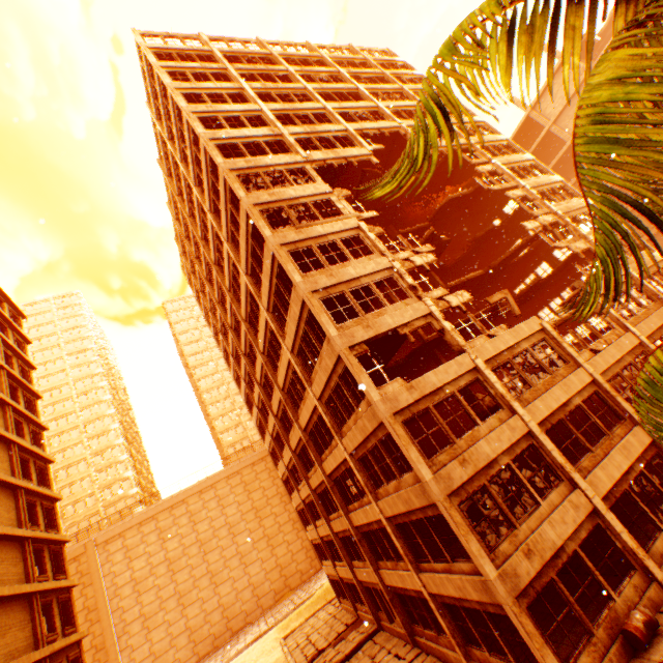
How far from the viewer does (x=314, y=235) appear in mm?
16141

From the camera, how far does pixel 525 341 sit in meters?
15.4

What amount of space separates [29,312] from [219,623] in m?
67.0

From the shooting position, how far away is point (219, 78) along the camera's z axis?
24.8 meters

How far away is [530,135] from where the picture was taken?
41812 millimetres

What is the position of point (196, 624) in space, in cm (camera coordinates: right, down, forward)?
(-1641, 3553, 4025)

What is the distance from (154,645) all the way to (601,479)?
5087cm

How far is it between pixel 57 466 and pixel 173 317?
33243 millimetres

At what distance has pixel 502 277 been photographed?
29312mm

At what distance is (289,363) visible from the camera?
1900cm

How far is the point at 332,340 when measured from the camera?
517 inches

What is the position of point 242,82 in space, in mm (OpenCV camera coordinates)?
(-6279, -17662, 23500)

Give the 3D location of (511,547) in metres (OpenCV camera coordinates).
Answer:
(5.54, 6.66, 10.22)

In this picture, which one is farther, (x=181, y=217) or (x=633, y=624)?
(x=181, y=217)

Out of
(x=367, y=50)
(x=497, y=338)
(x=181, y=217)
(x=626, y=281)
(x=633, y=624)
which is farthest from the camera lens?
(x=367, y=50)

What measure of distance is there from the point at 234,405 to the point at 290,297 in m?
54.6

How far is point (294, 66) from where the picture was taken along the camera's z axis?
90.6 ft

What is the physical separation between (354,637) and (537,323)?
2207 centimetres

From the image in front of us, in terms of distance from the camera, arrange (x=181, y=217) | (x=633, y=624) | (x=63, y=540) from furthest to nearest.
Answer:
1. (x=181, y=217)
2. (x=63, y=540)
3. (x=633, y=624)

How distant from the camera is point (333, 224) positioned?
16.9m

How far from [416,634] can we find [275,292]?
59.8ft

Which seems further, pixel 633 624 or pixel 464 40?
pixel 633 624

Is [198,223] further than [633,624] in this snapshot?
Yes
